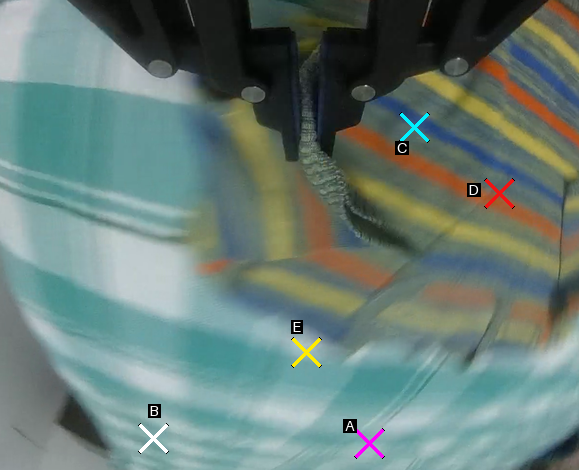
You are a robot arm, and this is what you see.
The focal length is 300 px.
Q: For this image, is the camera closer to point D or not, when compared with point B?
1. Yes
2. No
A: 1
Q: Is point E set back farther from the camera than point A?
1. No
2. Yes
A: 1
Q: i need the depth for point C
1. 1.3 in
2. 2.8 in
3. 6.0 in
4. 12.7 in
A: 3
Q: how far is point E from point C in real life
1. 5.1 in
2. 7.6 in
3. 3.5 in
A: 2
